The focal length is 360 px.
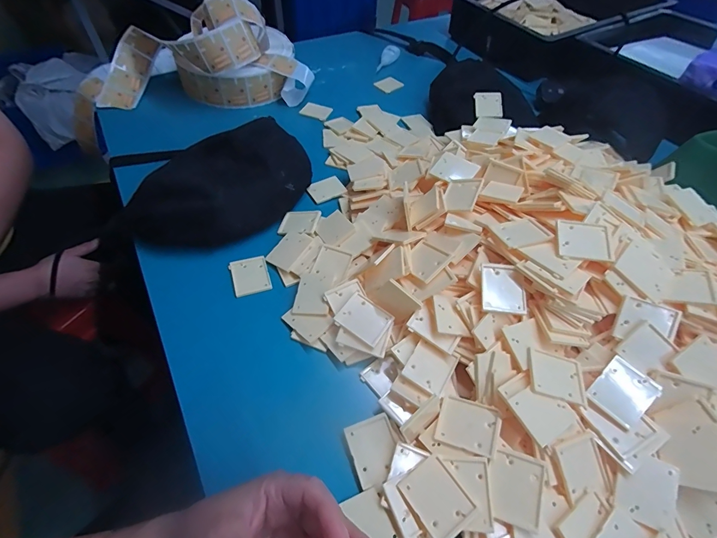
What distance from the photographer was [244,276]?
427mm

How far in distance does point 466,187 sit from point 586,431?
0.27 metres

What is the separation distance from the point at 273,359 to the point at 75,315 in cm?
53.3

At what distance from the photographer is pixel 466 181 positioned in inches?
17.12

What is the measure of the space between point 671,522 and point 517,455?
0.12m

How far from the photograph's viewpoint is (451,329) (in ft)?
1.15

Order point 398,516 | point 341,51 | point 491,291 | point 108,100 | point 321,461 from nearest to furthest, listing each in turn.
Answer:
point 398,516 < point 321,461 < point 491,291 < point 108,100 < point 341,51

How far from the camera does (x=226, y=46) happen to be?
0.57 m

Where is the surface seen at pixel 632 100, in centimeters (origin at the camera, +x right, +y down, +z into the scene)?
(39.0, -24.0, 51.7)

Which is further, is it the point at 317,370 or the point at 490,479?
the point at 317,370

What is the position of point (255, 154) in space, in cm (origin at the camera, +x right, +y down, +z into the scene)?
(-13.7, -15.1, 48.0)

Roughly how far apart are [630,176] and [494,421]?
361 millimetres

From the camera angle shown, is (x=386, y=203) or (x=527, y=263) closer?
(x=527, y=263)

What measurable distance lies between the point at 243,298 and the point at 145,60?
572 millimetres

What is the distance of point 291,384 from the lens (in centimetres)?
36.5

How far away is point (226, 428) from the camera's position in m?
0.34

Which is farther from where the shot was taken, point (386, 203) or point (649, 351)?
point (386, 203)

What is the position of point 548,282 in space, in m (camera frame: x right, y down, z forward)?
(0.178, 0.013, 0.342)

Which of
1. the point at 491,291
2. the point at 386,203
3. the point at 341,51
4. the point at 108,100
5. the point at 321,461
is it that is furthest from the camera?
the point at 341,51

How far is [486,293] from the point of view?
13.85 inches

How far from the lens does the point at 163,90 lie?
2.245ft

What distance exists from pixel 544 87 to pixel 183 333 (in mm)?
746

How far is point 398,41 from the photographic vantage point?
32.92 inches
